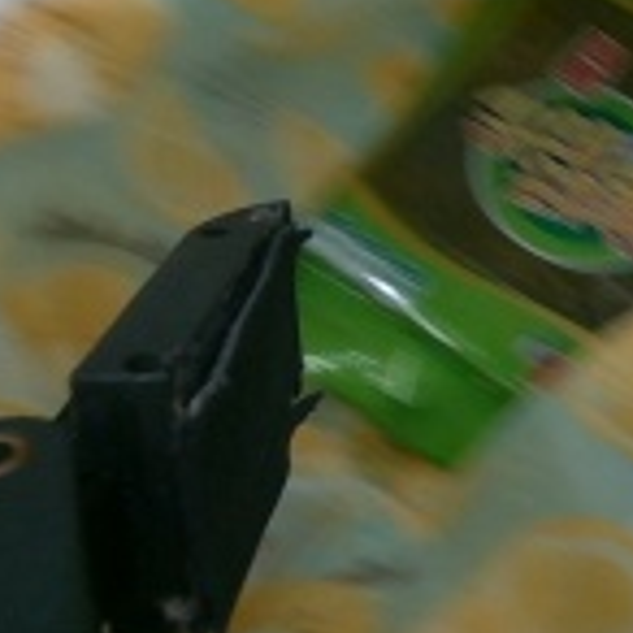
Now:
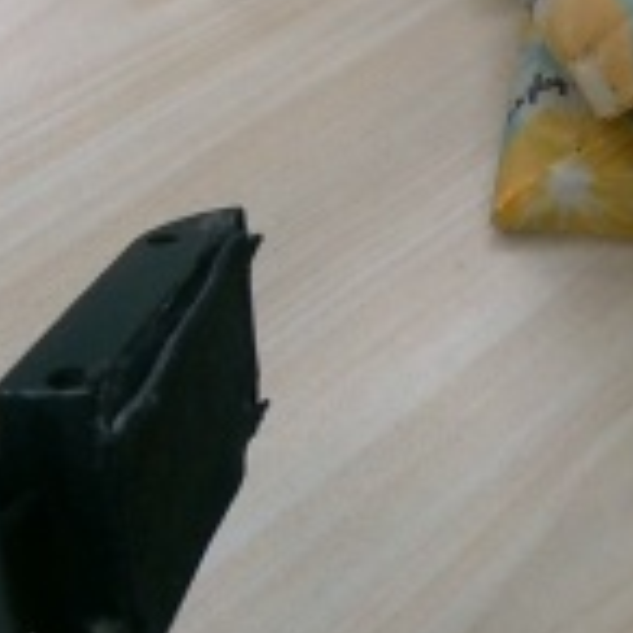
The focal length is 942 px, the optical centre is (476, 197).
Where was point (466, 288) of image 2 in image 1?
out of view
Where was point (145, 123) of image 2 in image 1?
out of view
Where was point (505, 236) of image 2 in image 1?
out of view
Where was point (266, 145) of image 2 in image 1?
out of view
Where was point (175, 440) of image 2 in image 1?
on the gripper
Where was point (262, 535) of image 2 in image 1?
out of view
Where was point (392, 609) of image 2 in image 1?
out of view
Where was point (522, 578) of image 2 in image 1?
out of view
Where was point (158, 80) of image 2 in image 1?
out of view
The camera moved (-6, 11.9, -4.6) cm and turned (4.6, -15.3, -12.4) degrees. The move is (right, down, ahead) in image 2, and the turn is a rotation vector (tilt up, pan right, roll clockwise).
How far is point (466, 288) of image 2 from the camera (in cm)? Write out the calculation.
Match in image 1: out of view, so can't triangulate
Depth by eye ≈ 20.3 cm
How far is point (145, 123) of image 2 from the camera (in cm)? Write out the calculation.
Match in image 1: out of view, so can't triangulate
Depth by eye ≈ 22.4 cm
